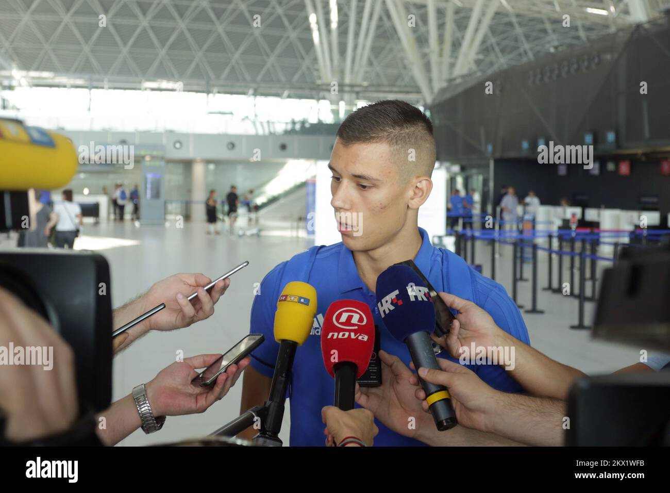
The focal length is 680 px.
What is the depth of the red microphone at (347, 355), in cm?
161.0
